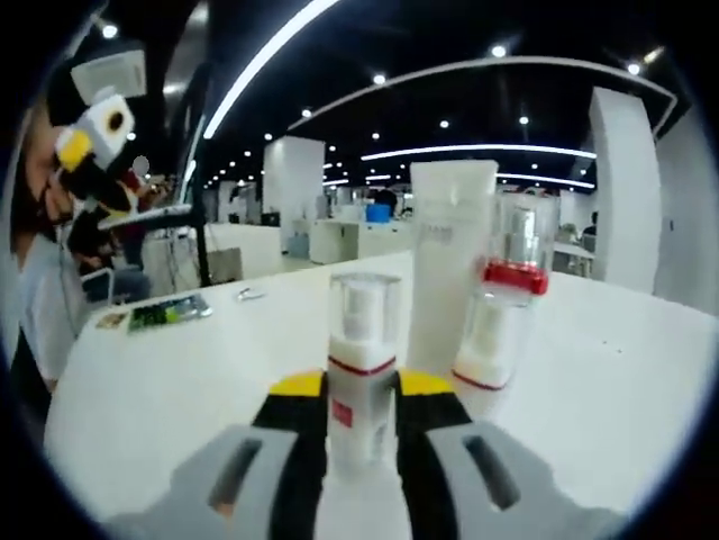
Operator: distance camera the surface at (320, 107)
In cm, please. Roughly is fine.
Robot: 314 cm.
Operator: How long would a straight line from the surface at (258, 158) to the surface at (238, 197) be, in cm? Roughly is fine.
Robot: 105 cm.
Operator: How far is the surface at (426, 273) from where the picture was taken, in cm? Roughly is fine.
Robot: 14 cm.
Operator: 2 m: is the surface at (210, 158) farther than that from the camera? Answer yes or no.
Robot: Yes.
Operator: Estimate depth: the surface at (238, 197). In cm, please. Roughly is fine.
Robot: 441 cm.
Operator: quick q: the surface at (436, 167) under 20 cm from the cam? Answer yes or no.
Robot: Yes.
